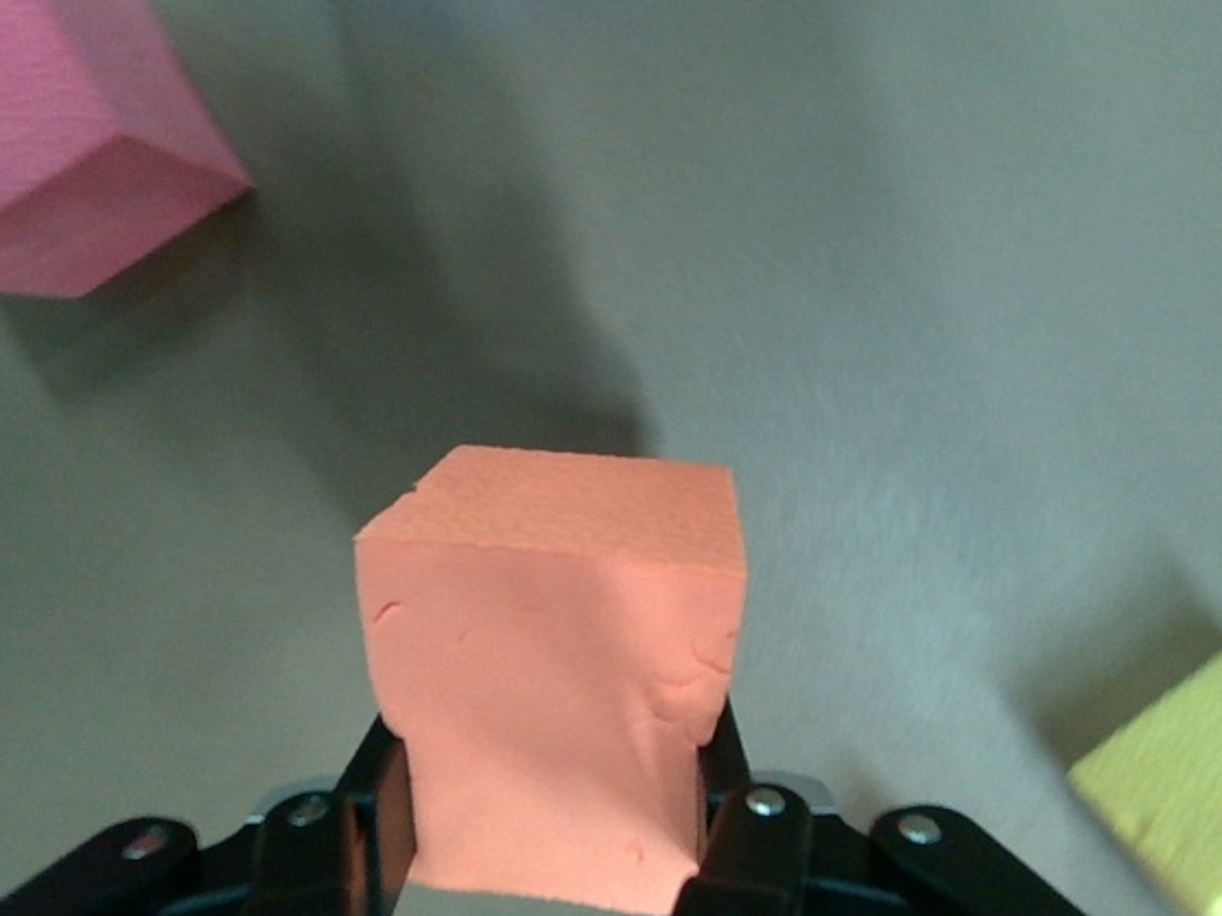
[request] Where along the depth axis is the orange foam block at pixel (x=554, y=595), counting from the camera? In mm, please.
[reply] ~122 mm
[request] How wide is the orange foam block at pixel (x=554, y=595) where the fingers would close on it? In mm, please.
[reply] ~54 mm
[request] Report the depth value at the yellow block at pixel (x=1201, y=785). In mm, please.
[reply] ~192 mm
